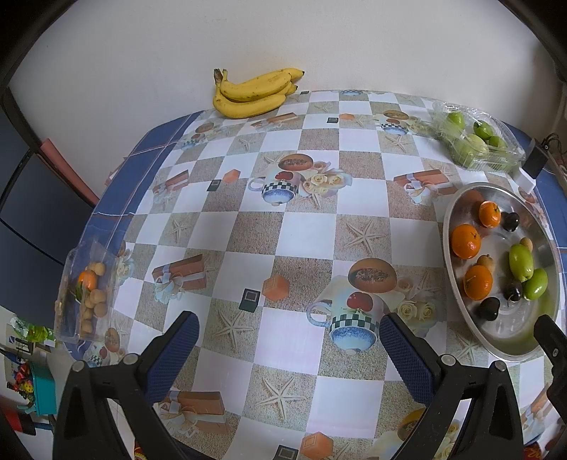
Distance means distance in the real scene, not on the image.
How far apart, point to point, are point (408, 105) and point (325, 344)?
0.477m

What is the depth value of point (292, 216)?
0.270m

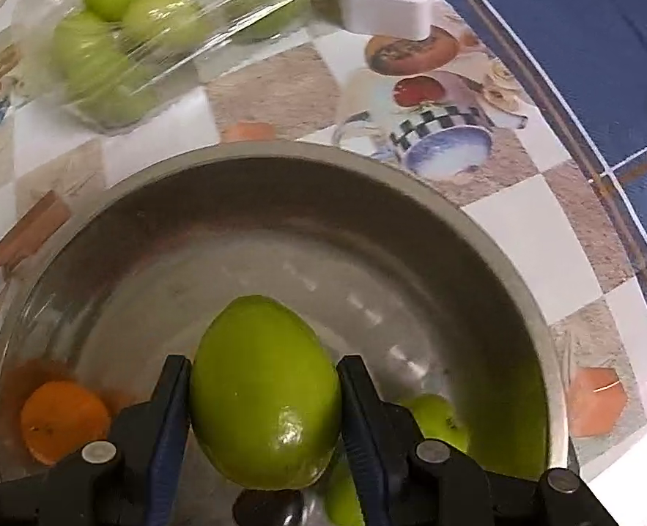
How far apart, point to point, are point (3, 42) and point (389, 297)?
0.368m

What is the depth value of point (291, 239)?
0.189m

